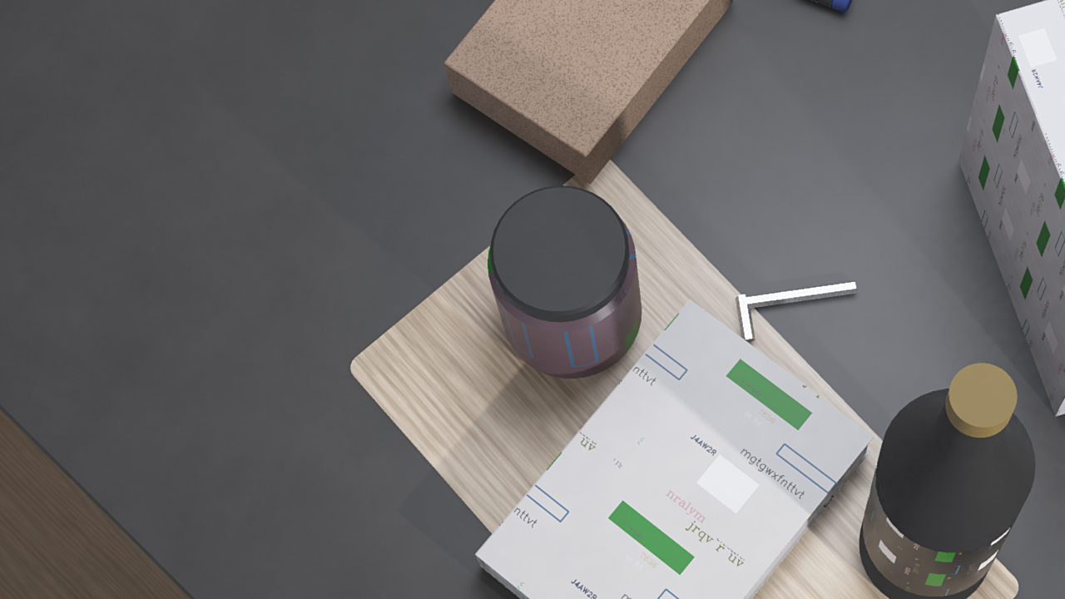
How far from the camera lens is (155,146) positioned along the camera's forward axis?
1387 millimetres

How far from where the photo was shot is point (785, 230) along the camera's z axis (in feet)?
4.374

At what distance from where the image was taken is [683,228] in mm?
1339

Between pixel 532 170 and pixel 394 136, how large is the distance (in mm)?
91

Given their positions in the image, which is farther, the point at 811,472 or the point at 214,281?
the point at 214,281

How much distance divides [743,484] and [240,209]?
1.191 feet

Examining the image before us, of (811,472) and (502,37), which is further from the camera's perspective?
(502,37)

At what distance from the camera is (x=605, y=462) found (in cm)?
125.9

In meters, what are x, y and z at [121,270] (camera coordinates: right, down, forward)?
(-0.255, -0.018, 1.361)

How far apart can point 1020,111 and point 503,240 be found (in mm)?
289

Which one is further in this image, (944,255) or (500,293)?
(944,255)

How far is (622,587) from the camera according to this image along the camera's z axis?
4.051ft

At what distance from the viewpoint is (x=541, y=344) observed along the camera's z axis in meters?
1.253

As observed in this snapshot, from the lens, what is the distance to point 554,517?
4.105 feet

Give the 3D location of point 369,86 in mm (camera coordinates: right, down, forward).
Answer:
(-103, -134, 1388)

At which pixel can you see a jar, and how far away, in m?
(566, 281), 1.212 m

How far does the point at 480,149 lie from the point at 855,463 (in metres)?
0.305

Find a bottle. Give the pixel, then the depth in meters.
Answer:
(947, 488), 1.050 meters

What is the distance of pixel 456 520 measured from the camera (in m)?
1.291
